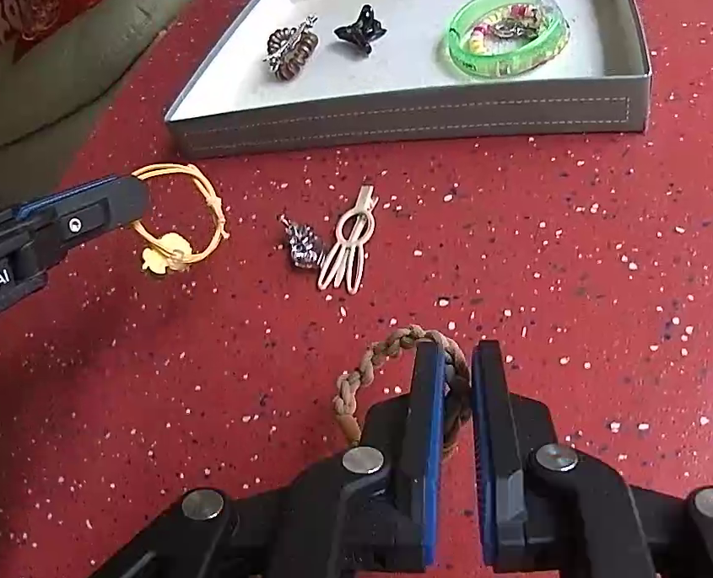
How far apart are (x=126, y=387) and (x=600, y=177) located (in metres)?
0.26

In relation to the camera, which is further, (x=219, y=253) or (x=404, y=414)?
(x=219, y=253)

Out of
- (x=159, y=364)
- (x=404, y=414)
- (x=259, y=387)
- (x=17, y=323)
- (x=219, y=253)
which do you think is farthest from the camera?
(x=17, y=323)

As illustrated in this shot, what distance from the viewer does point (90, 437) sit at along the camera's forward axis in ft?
0.81

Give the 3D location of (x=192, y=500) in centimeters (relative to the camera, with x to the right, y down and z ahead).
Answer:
(-2.5, 3.2, 7.1)

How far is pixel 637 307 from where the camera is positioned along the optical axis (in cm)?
18.4

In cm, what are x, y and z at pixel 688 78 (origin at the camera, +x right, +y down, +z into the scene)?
(18.6, -11.8, 23.3)

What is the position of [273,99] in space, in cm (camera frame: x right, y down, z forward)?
(-6.1, -12.9, 34.1)

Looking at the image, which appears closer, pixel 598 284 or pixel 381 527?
pixel 381 527

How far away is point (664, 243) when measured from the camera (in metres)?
0.19

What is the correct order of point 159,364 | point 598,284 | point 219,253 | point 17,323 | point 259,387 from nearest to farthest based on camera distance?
point 598,284 < point 259,387 < point 159,364 < point 219,253 < point 17,323

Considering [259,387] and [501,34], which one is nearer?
[259,387]

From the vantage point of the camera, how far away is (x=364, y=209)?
0.25 meters

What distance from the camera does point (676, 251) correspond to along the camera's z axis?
0.618 ft

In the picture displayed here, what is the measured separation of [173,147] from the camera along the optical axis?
363 millimetres

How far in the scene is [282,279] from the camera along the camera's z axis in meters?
0.26

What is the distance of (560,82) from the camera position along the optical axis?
213mm

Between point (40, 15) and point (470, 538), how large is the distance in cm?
156.8

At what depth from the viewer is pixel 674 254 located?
0.19m

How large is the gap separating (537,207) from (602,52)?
124 millimetres

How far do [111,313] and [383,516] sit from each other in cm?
26.6

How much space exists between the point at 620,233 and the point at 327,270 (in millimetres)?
135

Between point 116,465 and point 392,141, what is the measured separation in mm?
228
